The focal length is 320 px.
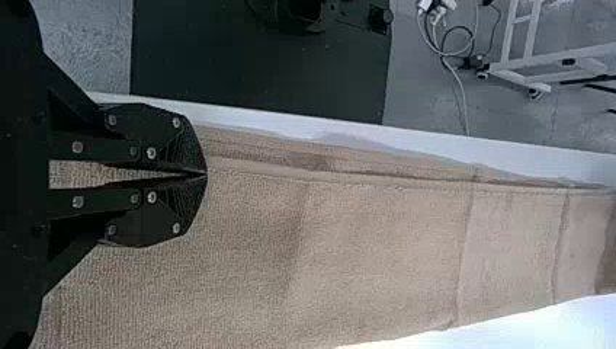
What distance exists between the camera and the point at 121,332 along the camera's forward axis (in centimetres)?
19.9

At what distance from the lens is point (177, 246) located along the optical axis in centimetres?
21.0

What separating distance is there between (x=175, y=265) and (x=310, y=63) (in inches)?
24.06

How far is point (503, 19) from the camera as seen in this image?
148.6cm

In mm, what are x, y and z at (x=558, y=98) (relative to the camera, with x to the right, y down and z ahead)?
(1398, -427, 1776)

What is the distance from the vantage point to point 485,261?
36.4 centimetres

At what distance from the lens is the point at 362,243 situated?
10.97 inches

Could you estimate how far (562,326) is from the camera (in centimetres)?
47.5

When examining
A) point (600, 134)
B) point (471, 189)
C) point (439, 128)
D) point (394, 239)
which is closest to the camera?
point (394, 239)

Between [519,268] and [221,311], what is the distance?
36.7 cm

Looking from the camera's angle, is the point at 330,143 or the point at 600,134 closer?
the point at 330,143

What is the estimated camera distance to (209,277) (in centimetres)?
22.1

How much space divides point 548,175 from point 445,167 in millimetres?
194

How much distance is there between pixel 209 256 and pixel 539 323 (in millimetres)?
477

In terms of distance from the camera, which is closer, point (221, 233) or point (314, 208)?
point (221, 233)

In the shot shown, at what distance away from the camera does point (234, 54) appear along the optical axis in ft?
2.14

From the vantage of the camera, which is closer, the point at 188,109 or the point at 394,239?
the point at 188,109

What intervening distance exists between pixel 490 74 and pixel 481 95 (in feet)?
0.35

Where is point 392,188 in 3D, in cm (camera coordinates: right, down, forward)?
(7.2, 1.4, 28.5)

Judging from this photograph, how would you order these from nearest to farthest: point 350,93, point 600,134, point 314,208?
point 314,208, point 350,93, point 600,134

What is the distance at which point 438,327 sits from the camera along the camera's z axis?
33.5 centimetres

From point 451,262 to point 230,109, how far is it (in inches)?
10.83

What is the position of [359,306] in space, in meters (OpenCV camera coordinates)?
(0.042, 0.120, 0.285)
